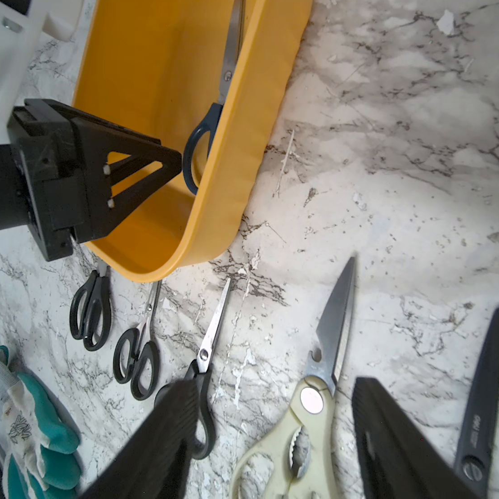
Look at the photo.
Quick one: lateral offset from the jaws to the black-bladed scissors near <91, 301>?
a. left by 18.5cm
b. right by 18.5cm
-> a
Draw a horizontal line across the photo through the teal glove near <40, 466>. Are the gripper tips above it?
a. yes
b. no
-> a
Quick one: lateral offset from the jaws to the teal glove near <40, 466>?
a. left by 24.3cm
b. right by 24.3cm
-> a
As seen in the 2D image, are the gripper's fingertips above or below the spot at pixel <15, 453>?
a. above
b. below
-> a
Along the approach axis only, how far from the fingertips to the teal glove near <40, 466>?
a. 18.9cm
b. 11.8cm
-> b
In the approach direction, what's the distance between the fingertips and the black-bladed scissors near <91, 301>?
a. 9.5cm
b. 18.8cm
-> b
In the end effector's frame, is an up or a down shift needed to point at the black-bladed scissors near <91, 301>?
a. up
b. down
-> b
